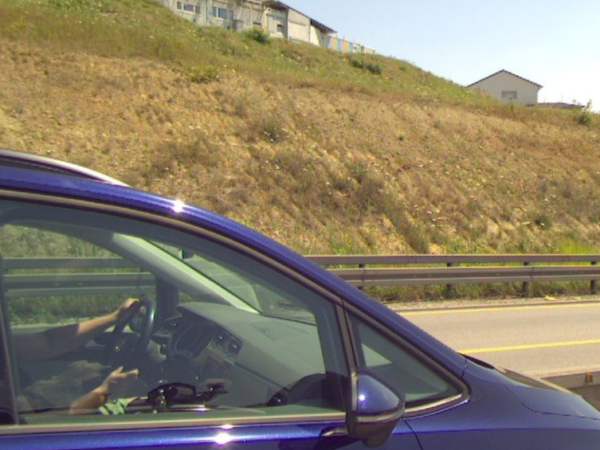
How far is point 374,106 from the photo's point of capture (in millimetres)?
26261

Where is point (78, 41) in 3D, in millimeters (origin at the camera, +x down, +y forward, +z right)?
(-5236, 23696, -6497)

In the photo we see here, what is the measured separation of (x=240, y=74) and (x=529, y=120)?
11.8 meters

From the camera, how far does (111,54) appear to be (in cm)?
2364

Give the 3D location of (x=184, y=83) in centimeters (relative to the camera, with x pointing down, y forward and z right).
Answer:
(-406, 2362, -340)

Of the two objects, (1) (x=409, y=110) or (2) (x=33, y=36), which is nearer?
(2) (x=33, y=36)

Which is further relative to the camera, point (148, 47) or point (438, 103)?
point (438, 103)

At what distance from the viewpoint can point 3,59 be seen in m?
21.6

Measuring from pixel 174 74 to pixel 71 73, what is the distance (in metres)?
3.06

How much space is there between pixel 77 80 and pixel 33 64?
124 cm

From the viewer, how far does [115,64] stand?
2320cm

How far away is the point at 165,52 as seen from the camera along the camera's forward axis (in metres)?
25.1

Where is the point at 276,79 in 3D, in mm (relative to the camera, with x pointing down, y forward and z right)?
(-4603, 25893, -752)

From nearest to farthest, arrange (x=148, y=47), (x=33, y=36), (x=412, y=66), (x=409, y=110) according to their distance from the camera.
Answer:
(x=33, y=36)
(x=148, y=47)
(x=409, y=110)
(x=412, y=66)

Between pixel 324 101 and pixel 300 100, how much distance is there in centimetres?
94

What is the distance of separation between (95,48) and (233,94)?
4.26 meters

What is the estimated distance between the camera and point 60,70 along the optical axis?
2182cm

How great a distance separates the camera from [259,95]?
2440 cm

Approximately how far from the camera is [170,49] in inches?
994

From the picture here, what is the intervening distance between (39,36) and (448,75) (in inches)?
1626

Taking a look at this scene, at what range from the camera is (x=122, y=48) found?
24.3 meters

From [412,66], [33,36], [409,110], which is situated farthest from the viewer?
[412,66]
